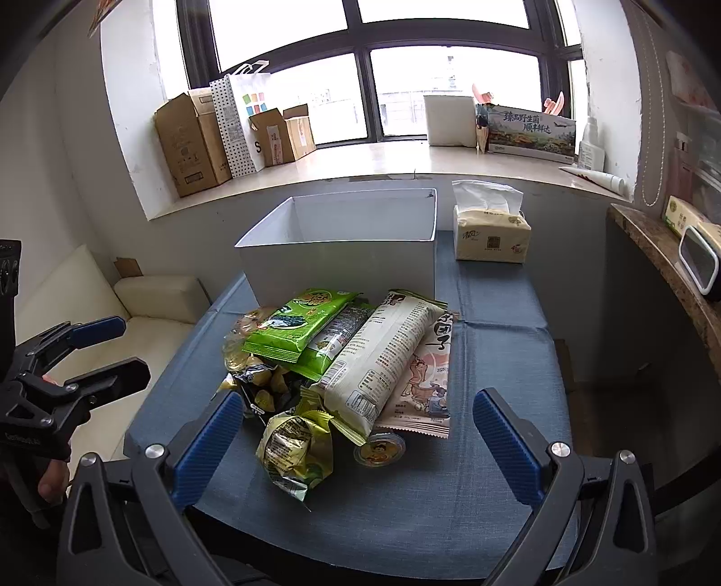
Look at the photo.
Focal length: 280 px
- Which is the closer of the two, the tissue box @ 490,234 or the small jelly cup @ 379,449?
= small jelly cup
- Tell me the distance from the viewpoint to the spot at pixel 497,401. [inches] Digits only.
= 3.6
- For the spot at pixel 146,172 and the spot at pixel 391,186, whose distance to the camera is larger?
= spot at pixel 146,172
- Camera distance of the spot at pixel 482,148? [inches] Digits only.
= 25.1
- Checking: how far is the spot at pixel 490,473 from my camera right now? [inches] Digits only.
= 8.3
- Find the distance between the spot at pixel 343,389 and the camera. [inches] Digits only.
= 9.2
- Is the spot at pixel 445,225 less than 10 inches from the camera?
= no
